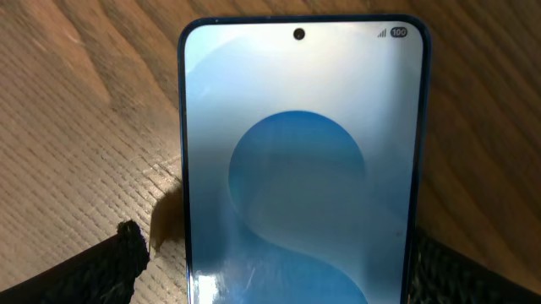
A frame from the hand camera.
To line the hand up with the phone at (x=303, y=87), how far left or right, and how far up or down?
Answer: 10 millimetres to the right / 52 millimetres up
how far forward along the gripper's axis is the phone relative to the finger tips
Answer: 17 millimetres
